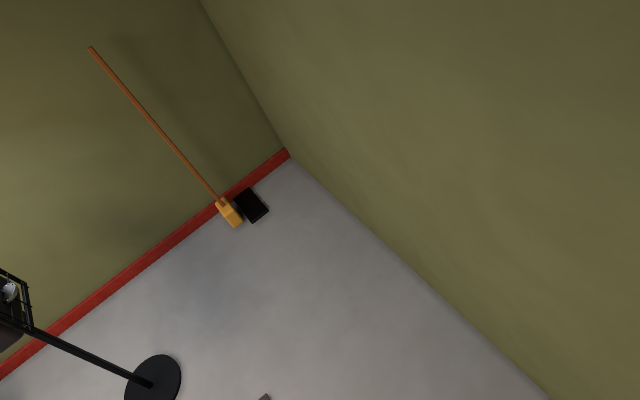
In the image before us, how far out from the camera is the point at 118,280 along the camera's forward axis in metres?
3.470

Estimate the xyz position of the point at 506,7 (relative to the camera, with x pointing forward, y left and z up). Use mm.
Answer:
(783, -325, 336)

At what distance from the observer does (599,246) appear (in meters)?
1.018

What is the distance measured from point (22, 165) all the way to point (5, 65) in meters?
0.602

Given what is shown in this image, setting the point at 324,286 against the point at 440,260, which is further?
the point at 324,286

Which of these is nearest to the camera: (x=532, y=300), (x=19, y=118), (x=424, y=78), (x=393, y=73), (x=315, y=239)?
(x=424, y=78)

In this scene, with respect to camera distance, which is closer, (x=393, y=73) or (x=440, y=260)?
(x=393, y=73)

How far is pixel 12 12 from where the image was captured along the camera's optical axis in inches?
89.29

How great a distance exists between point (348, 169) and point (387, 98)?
1027 millimetres

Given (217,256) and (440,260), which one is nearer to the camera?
(440,260)

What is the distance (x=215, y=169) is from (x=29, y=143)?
1.219 m

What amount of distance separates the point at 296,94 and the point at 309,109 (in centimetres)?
10.6

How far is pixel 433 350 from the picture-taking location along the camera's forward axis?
244.4 centimetres

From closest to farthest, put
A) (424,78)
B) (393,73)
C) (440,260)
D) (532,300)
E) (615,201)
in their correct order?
(615,201) → (424,78) → (393,73) → (532,300) → (440,260)

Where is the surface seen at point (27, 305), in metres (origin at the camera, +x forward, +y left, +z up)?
(2.082, 1.356, -0.489)

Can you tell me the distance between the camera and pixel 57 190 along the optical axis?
287.2 cm

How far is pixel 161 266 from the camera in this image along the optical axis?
11.532ft

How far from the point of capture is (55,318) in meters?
3.377

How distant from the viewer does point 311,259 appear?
307.4 cm

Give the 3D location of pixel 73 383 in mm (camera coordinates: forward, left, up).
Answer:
(3128, 1716, -1278)

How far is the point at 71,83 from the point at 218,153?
1.089 m

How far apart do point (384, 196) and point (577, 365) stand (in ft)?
3.442

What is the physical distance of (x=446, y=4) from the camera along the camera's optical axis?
2.975ft
